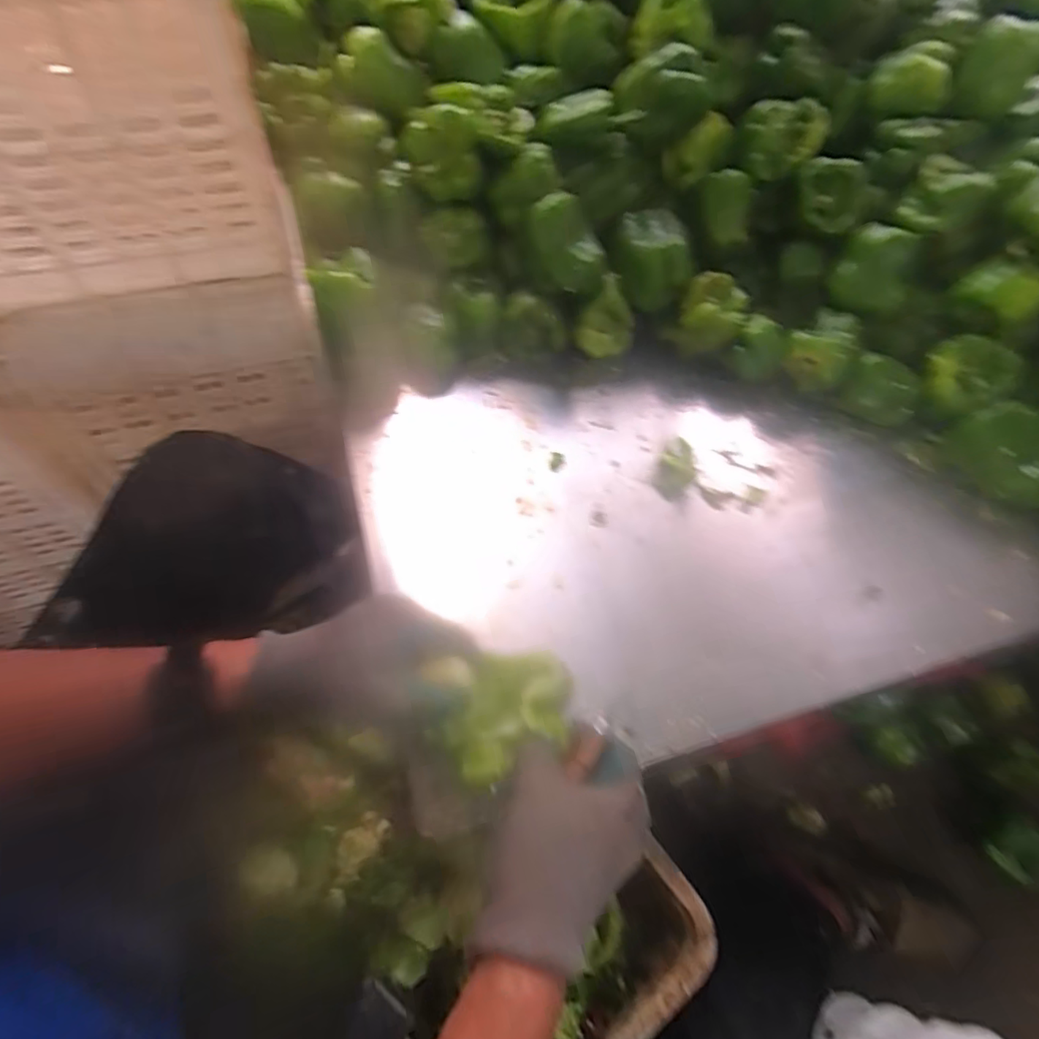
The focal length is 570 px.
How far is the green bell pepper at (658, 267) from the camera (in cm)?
64.0
